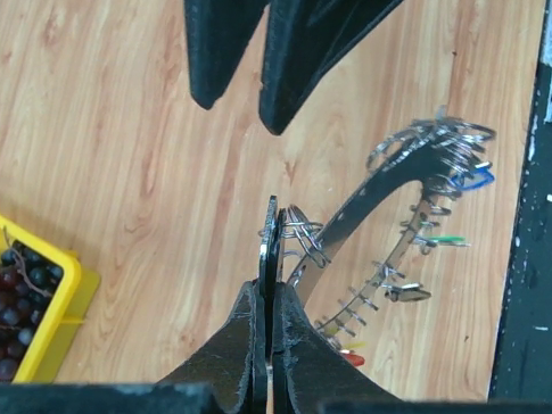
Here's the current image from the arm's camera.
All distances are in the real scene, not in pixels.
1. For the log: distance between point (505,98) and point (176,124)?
roughly 32.3 cm
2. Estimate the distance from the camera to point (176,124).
roughly 53.4 cm
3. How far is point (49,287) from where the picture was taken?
roughly 48.7 cm
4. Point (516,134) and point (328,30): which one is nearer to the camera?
point (328,30)
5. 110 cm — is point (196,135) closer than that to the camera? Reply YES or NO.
YES
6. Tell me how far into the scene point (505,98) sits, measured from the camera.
roughly 43.2 cm
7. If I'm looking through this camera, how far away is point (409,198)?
roughly 43.8 cm
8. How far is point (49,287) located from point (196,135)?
roughly 21.4 cm
